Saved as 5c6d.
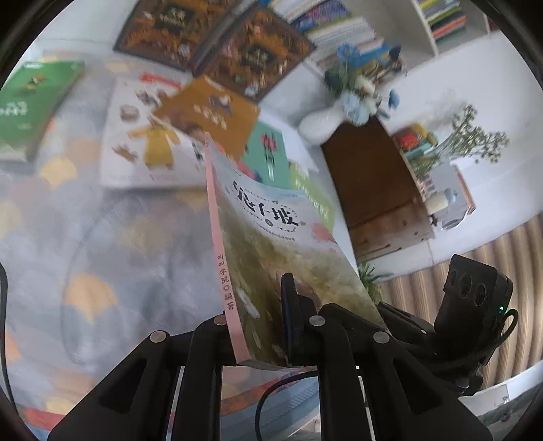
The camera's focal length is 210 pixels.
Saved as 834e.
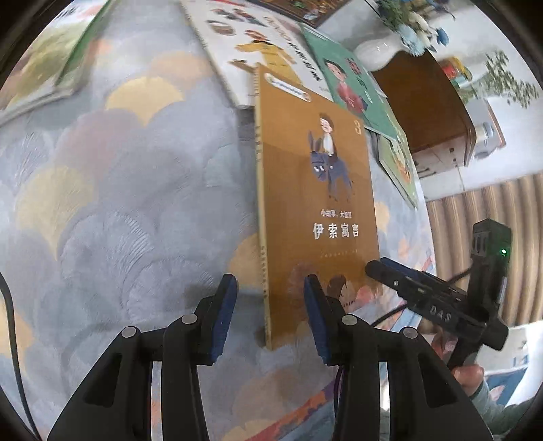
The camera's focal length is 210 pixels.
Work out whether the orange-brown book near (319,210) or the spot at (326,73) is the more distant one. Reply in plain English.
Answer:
The spot at (326,73) is the farther one.
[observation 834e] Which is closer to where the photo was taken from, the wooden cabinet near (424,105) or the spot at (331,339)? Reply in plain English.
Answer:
Going with the spot at (331,339).
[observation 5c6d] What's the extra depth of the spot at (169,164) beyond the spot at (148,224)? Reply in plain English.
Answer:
The gap is 3.3 cm.
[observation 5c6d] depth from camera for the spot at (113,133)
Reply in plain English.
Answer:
Maybe 19.7 cm.
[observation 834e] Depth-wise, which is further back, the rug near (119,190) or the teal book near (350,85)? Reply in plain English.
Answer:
The teal book is the farther one.
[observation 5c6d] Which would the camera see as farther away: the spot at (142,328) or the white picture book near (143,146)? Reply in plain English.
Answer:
I think the white picture book near (143,146).
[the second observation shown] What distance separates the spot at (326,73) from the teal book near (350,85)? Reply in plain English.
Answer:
roughly 5.5 cm
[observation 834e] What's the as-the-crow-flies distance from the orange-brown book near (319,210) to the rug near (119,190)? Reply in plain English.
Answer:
They're about 14.3 cm apart.
